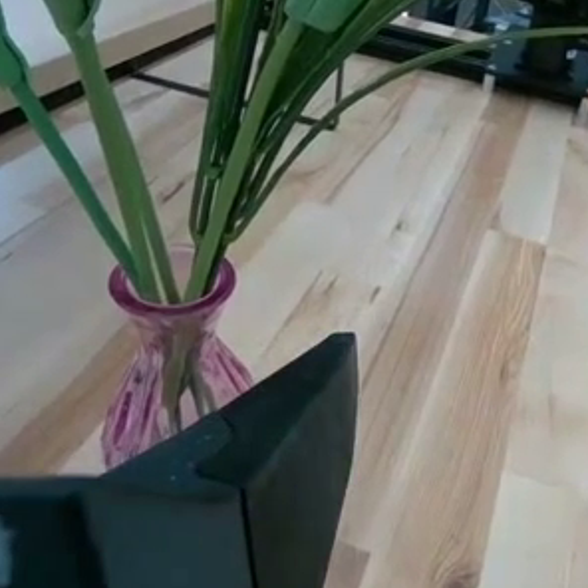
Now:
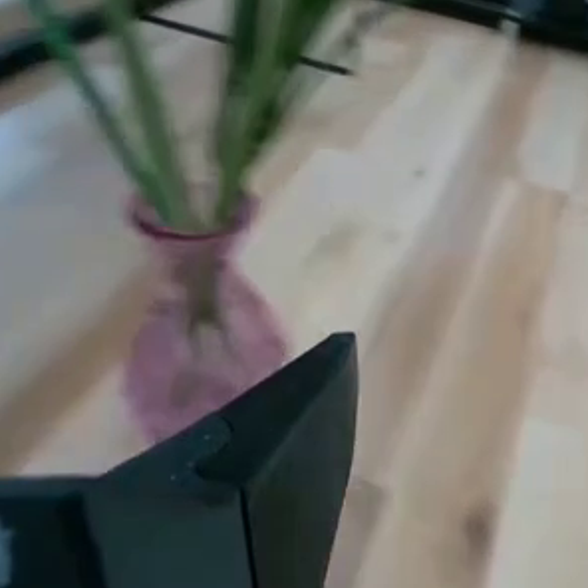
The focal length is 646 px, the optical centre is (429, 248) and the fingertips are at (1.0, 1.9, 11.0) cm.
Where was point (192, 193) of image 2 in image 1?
[173, 263]
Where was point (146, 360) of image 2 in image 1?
[124, 428]
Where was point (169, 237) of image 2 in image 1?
[150, 310]
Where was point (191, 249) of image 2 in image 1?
[173, 321]
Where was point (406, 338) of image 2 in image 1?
[386, 395]
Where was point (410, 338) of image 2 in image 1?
[390, 395]
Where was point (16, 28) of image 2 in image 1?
[4, 106]
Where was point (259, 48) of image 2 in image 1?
[238, 134]
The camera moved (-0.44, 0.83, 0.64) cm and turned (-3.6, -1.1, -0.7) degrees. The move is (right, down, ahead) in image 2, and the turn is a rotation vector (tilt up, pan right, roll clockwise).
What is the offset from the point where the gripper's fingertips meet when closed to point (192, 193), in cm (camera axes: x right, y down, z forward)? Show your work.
In image 1: (173, 263)
Lens distortion: small
Corrected for the turn = (173, 263) rotated by (3.6, 1.1, 0.7) degrees = (187, 219)
Shift in y = 219 - 193 = 26 px
Pixels from centre = 219 - 248 = -29 px
Depth = (focal length * move down - pixels from centre * move ahead) / shift = (646 * 0.83 - (-29) * 0.64) / 26 = (536.18 - (-18.56)) / 26 = 554.74 / 26 = 21.3 cm
Right of the camera = (x - centre x) * depth / focal length = (192 - 429) * 21.3 / 646 = -7.8 cm
Down from the camera = (y - centre y) * depth / focal length = (193 - 248) * 21.3 / 646 = -1.8 cm
From the fingertips = (right, down, depth) - fingertips = (-7.8, -1.8, 21.3) - (1.0, 1.9, 11.0) = (-8.8, -3.7, 10.3) cm
Between the fingers? no
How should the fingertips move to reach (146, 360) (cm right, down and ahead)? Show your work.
In image 1: (124, 428)
Lens distortion: small
Corrected for the turn = (124, 428) rotated by (3.6, 1.1, 0.7) degrees = (142, 380)
Shift in y = 380 - 360 = 20 px
Pixels from centre = 380 - 248 = 132 px
Depth = (focal length * move down - pixels from centre * move ahead) / shift = (646 * 0.83 - 132 * 0.64) / 20 = (536.18 - 84.48) / 20 = 451.7 / 20 = 22.6 cm
Right of the camera = (x - centre x) * depth / focal length = (146 - 429) * 22.6 / 646 = -9.9 cm
Down from the camera = (y - centre y) * depth / focal length = (360 - 248) * 22.6 / 646 = 3.9 cm
From the fingertips = (right, down, depth) - fingertips = (-9.9, 3.9, 22.6) - (1.0, 1.9, 11.0) = (-10.9, 2.0, 11.6) cm
Between the fingers? no
